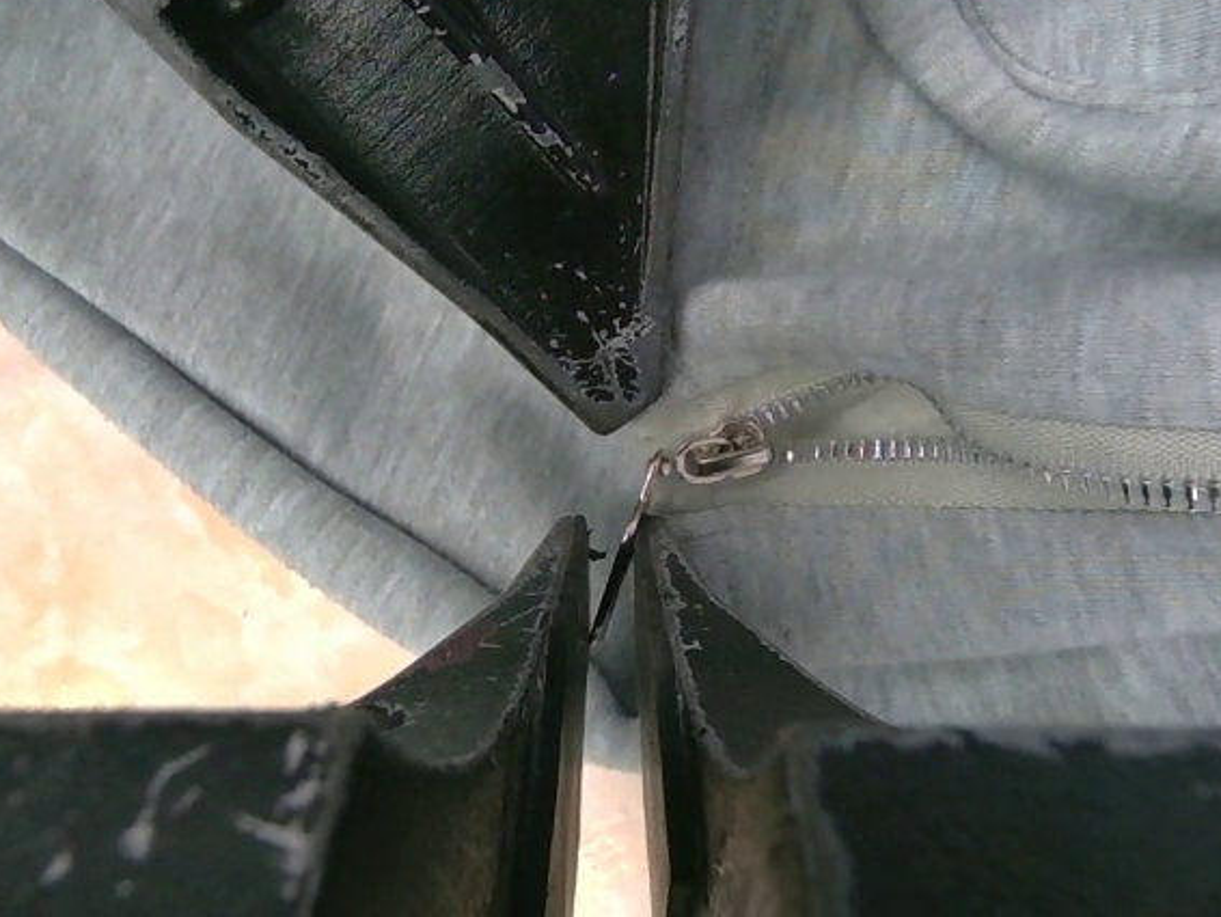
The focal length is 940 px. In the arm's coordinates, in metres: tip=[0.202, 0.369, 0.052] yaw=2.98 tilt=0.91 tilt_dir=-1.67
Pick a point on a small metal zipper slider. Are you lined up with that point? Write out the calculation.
Small metal zipper slider: pixel (719, 452)
Going straight down, the gripper lands at: (625, 523)
Offset right in the picture: about 0.016 m
Offset up in the picture: about 0.013 m
Picture right, in the arm's axes = (cos(yaw), sin(yaw)) = (cos(2.98), sin(2.98)) = (-0.987, 0.161)
Picture up, in the arm's axes = (-sin(yaw), cos(yaw)) = (-0.161, -0.987)
Move = offset right * picture right + offset up * picture up = 0.016 * (-0.987, 0.161) + 0.013 * (-0.161, -0.987) = (-0.018, -0.010) m
Goal = tip + move = (0.202, 0.369) + (-0.018, -0.010) = (0.184, 0.359) m
Distance to move = sqrt((-0.018)^2 + (-0.010)^2) = 0.021 m
Lined up (within 0.02 m)? 0.021 >= 0.02, so no
